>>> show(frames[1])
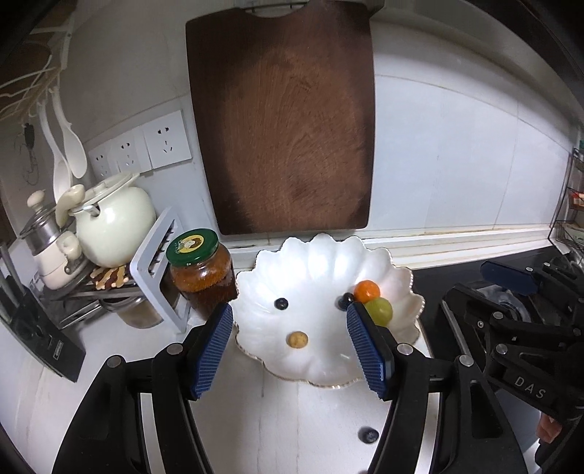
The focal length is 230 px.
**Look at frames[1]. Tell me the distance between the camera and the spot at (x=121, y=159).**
317 millimetres

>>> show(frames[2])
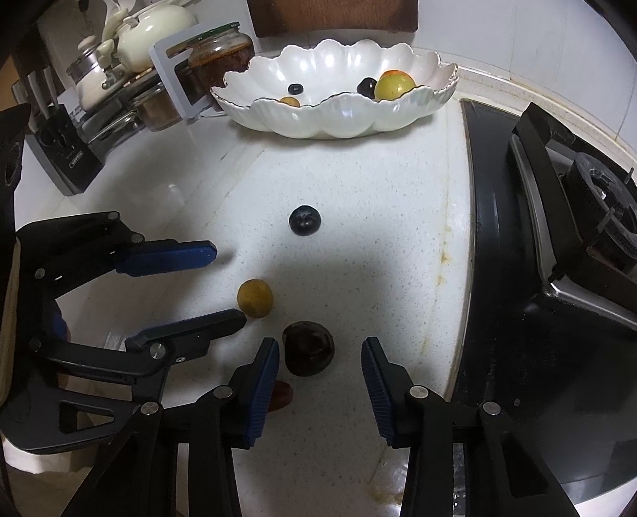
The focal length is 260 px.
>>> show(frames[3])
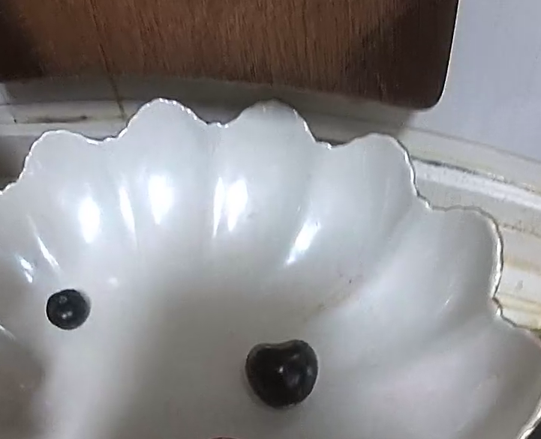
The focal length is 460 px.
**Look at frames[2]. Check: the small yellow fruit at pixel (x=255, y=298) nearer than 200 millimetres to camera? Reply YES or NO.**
YES

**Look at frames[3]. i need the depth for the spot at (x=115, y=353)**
204 millimetres

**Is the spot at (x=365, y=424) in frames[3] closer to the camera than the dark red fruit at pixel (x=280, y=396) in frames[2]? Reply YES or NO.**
NO

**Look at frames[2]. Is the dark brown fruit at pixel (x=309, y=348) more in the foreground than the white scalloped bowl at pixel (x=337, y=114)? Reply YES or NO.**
YES

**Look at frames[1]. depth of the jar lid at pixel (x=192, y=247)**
296 millimetres

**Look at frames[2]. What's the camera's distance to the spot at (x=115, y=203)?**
274 millimetres

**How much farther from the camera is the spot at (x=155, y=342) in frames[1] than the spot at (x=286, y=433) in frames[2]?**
214 millimetres

